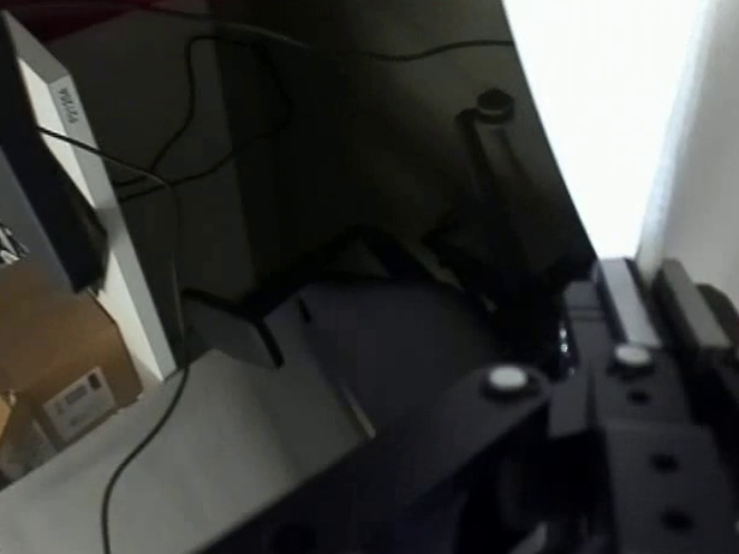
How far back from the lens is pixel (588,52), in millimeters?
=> 299mm, roughly.
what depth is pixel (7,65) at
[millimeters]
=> It's 317mm away.
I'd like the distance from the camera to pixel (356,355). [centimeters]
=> 133.7cm from the camera.
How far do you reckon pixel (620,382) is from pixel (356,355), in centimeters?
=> 122.1cm or so.
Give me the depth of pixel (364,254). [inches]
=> It's 67.0in away.
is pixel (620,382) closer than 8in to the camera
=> yes
